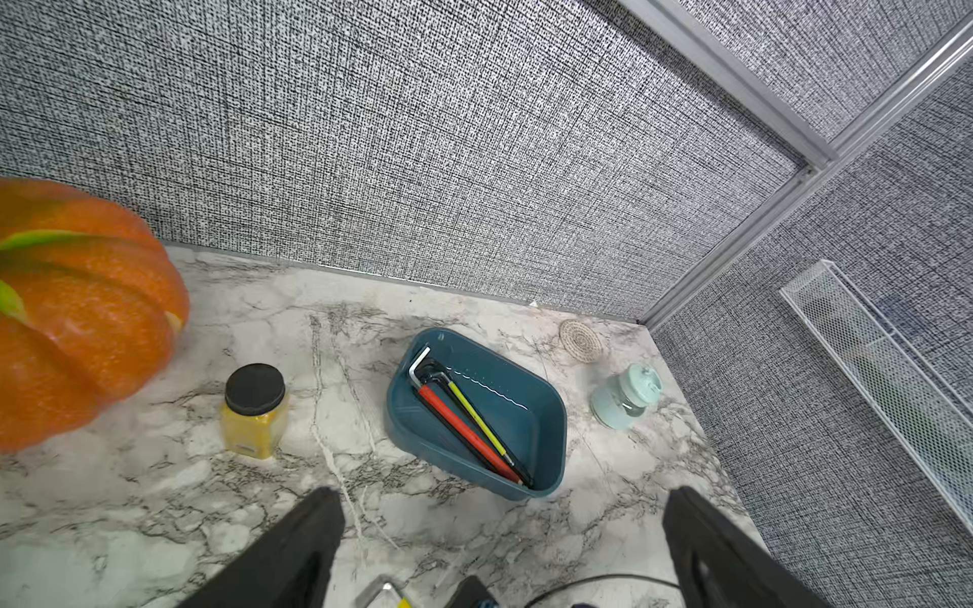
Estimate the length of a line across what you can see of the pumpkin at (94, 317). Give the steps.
Actual size ≈ 17.9 cm
Opposite edges: (94, 197), (94, 417)
Size in pixels = 417 - 197 = 220 px
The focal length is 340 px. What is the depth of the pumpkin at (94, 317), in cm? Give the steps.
Distance = focal length × actual size / size in pixels = 340 × 17.9 / 220 = 27.7 cm
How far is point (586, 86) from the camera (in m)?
0.47
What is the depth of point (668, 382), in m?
0.77
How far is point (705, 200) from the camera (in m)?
0.68
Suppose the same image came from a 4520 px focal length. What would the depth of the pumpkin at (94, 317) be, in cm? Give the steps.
Distance = focal length × actual size / size in pixels = 4520 × 17.9 / 220 = 367.8 cm
